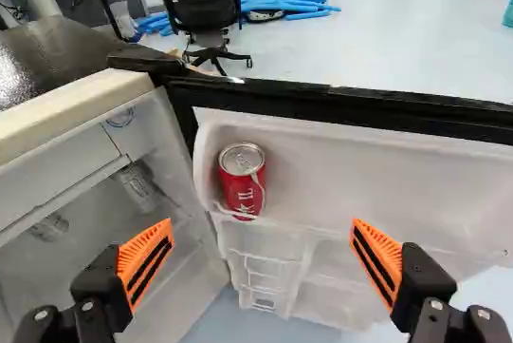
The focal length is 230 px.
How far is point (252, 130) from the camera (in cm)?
26.8
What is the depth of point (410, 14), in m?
2.933
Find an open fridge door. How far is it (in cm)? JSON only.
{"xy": [373, 106], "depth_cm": 21.9}
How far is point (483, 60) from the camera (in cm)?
208.0
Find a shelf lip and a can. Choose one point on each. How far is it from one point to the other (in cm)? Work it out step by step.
Shelf lip: pixel (274, 221), depth ≈ 31.0 cm
Can: pixel (241, 178), depth ≈ 25.3 cm
Offset across the image ≈ 7.3 cm
Depth offset = 31.0 − 25.3 = 5.7 cm
Distance = √(offset across the image² + depth offset²) = √(7.3² + 5.7²) = 9.3 cm
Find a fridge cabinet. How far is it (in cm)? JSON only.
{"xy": [33, 129], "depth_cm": 19.9}
